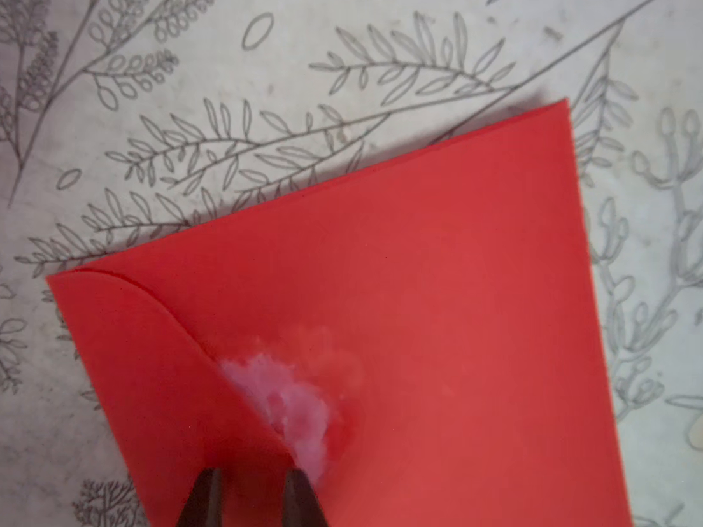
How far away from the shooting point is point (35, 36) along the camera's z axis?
0.068m

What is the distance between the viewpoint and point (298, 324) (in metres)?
0.089

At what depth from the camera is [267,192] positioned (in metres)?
0.084

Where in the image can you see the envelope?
(426, 308)

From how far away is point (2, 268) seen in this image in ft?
0.241

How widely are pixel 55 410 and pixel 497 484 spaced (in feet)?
0.325

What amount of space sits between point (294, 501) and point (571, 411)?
0.065 meters

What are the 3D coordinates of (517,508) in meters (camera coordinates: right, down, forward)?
(0.036, 0.052, 0.110)

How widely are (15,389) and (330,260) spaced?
0.232ft

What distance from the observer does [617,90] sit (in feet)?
0.322

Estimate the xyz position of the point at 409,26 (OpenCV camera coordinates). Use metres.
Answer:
(0.010, -0.043, 0.085)

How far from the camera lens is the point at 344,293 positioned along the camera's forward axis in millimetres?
90

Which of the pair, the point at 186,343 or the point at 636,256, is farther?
the point at 636,256

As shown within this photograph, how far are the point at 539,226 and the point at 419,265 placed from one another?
0.026 m

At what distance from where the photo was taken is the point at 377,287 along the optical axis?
0.301 ft

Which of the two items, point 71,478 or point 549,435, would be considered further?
point 549,435

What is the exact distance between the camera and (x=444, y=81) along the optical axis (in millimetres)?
89
